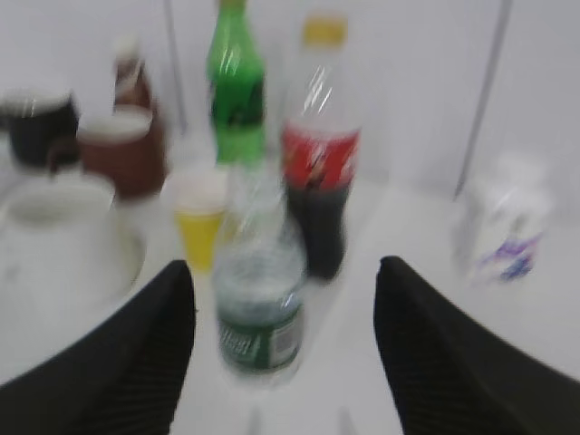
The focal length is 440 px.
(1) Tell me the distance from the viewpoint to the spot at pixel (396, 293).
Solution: 102 millimeters
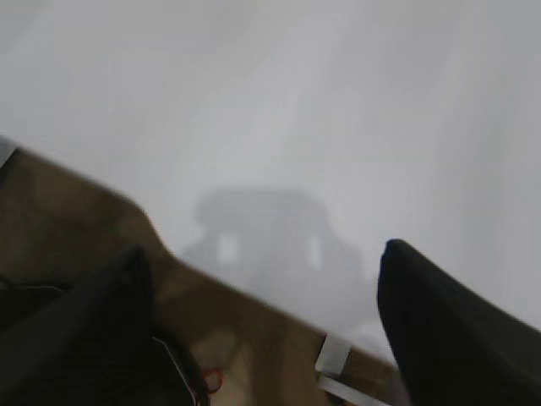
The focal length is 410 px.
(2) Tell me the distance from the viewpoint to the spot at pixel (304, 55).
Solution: 307 millimeters
